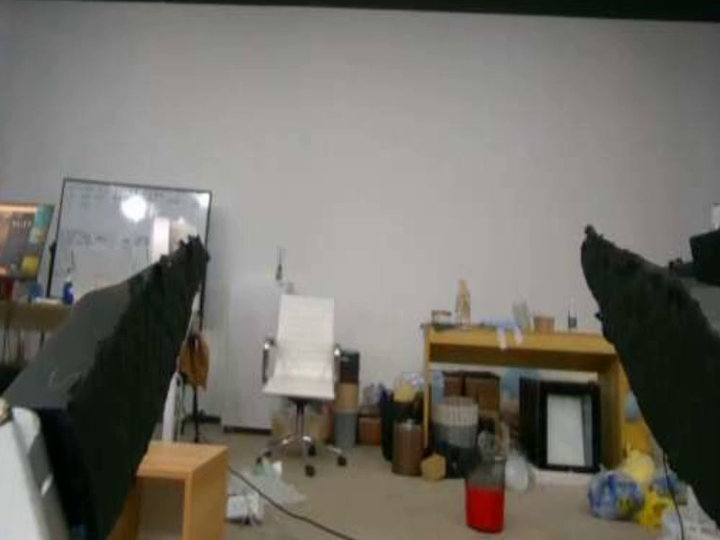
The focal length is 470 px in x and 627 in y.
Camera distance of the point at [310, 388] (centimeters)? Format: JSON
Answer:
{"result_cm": 314.3}
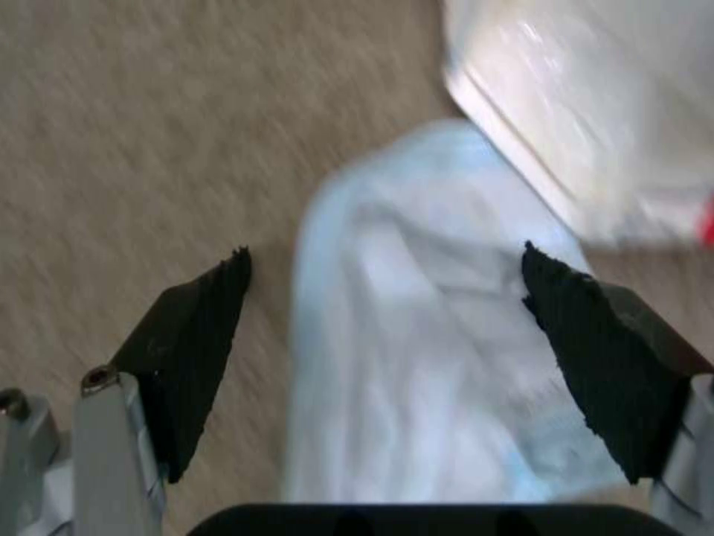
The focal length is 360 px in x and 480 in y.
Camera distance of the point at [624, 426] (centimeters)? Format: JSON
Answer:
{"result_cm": 8.4}
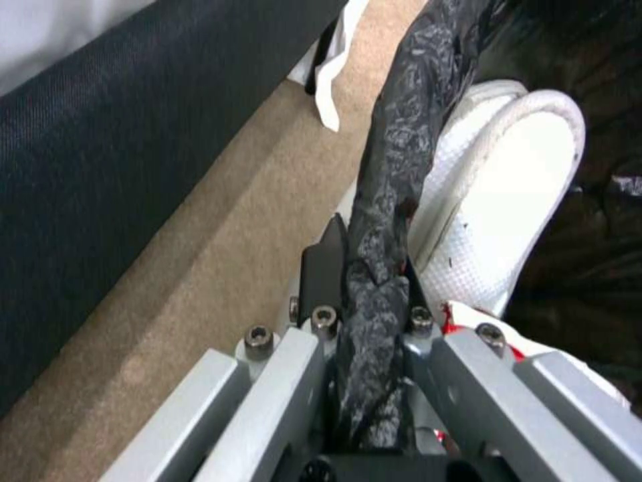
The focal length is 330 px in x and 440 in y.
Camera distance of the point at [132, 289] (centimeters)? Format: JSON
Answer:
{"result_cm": 43.4}
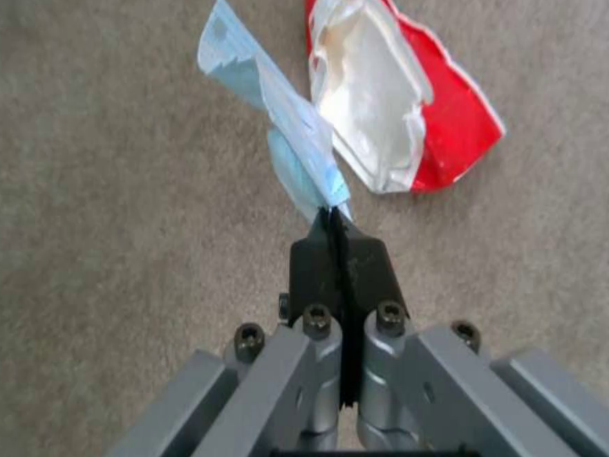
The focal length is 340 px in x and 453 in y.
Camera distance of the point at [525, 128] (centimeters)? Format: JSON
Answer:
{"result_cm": 26.1}
